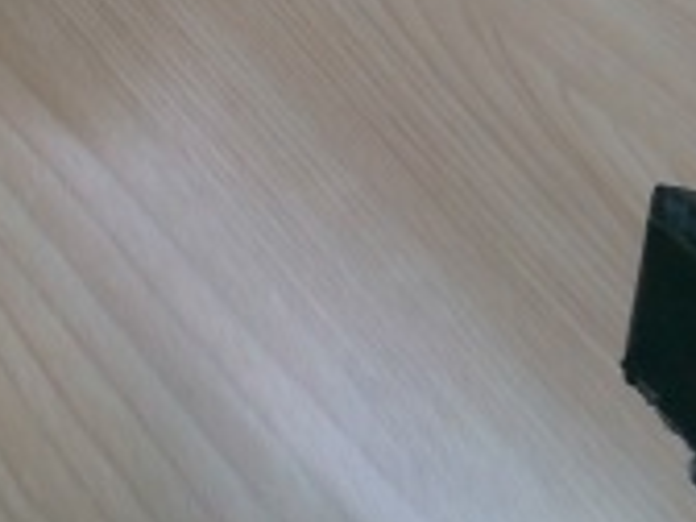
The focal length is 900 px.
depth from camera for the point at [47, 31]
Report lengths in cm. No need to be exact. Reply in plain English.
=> Seen from the camera, the point at [47, 31] lies at a depth of 22 cm.
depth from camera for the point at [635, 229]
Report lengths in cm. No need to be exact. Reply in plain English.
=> Seen from the camera, the point at [635, 229] lies at a depth of 22 cm.
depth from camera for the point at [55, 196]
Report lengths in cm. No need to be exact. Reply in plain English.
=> Seen from the camera, the point at [55, 196] lies at a depth of 20 cm.
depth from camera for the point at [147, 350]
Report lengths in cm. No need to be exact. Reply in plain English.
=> Seen from the camera, the point at [147, 350] lies at a depth of 19 cm.
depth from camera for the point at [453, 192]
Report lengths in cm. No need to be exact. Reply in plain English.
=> Seen from the camera, the point at [453, 192] lies at a depth of 21 cm.
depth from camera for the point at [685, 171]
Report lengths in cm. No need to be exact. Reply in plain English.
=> Seen from the camera, the point at [685, 171] lies at a depth of 22 cm.
